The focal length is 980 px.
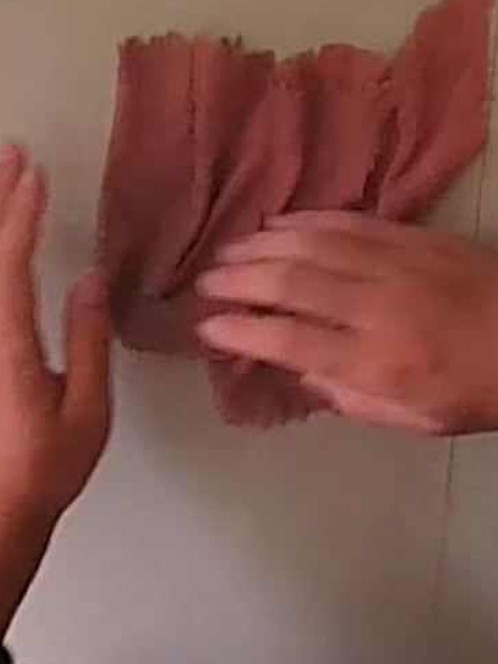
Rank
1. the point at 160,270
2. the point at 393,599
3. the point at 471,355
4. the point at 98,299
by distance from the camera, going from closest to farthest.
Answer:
the point at 471,355
the point at 98,299
the point at 160,270
the point at 393,599

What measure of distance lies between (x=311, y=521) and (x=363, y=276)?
0.21m

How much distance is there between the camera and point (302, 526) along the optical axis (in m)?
0.58

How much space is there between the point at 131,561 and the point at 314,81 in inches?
11.69

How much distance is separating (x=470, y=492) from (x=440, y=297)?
22.4 cm

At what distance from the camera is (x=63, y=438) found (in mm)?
450

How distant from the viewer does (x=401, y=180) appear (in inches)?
19.50

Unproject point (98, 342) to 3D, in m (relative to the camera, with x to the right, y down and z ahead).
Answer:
(-0.069, 0.004, 0.457)

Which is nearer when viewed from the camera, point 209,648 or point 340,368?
point 340,368

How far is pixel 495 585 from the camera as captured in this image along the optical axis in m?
0.60

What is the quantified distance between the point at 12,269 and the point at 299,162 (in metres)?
0.16

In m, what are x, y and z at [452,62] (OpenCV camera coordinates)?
(0.104, -0.138, 0.486)

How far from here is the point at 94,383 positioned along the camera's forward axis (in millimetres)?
455

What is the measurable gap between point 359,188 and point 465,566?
24.8 cm

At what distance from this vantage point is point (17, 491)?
0.44 metres

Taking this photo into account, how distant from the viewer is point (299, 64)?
0.49m

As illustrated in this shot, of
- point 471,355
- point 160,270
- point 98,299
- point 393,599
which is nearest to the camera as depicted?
point 471,355

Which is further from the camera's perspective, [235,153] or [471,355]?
[235,153]

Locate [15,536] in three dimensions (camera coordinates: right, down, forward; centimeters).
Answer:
(-10.2, 8.7, 44.8)

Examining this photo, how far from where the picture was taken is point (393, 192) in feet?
1.63

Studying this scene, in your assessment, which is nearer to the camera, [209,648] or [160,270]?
[160,270]

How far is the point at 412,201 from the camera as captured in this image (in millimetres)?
498

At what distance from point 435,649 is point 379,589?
0.05m
